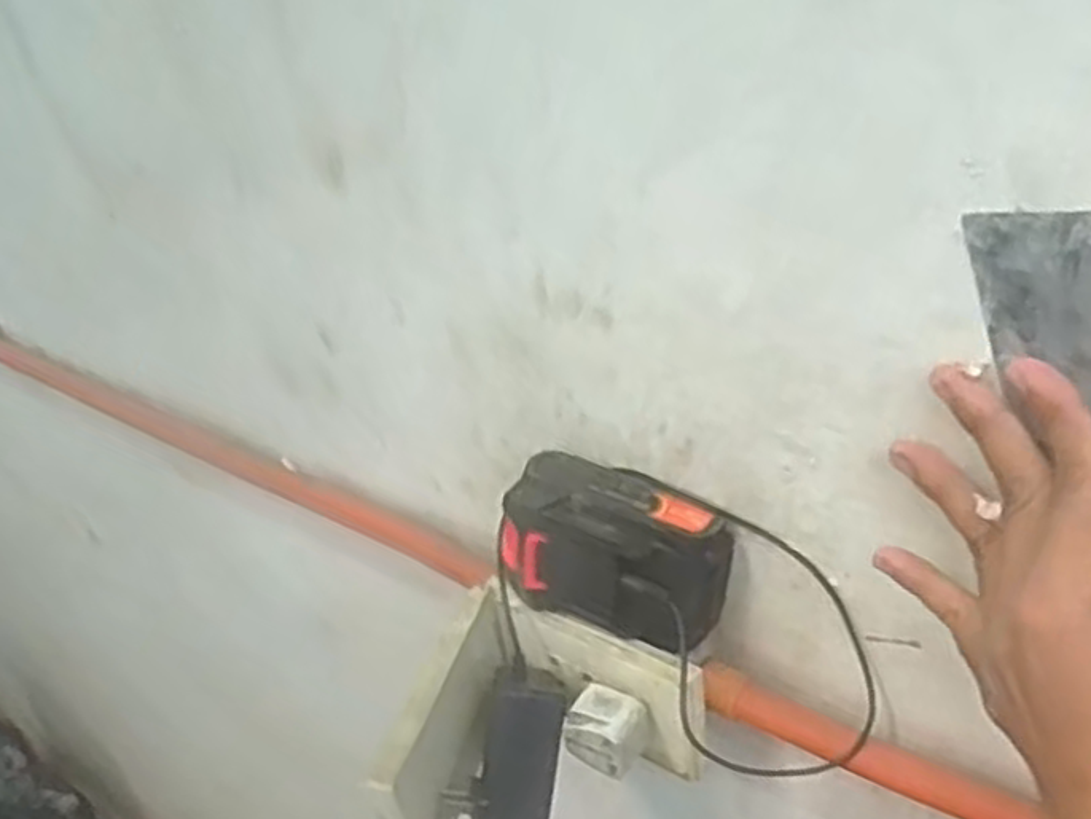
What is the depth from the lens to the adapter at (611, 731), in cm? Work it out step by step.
Edges: (568, 710), (644, 750)
True size across the view ≈ 4.3 cm
Size in the image = √((644 − 568)² + (750 − 710)²) = 86 px
Focal length ≈ 1070 px
Distance = focal length × true size ÷ size in the image = 1070 × 4.3 ÷ 86 = 53.5 cm
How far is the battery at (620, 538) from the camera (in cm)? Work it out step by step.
Edges: (501, 513), (729, 589)
True size across the view ≈ 12.0 cm
Size in the image = √((729 − 501)² + (589 − 513)²) = 240 px
Distance = focal length × true size ÷ size in the image = 1070 × 12.0 ÷ 240 = 53.5 cm
